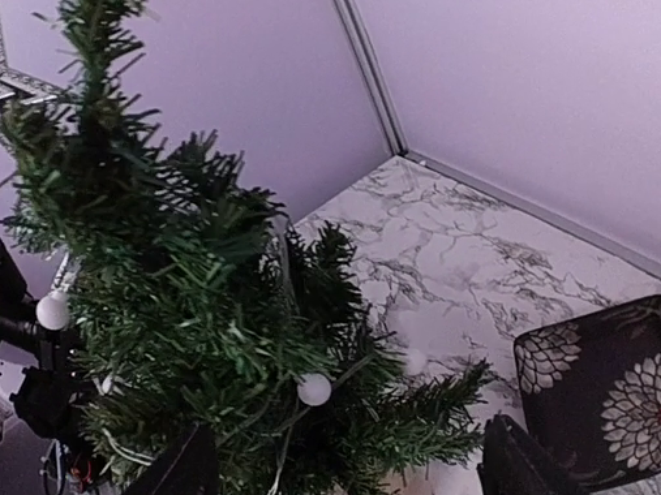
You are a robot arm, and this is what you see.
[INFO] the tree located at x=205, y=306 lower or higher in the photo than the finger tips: higher
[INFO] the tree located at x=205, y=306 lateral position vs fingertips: left: 5.3 centimetres
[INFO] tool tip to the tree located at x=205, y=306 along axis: 6.8 centimetres
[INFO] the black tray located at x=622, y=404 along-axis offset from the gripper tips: 17.9 centimetres
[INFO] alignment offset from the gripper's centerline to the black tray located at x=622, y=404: right: 27.1 centimetres, down: 23.4 centimetres
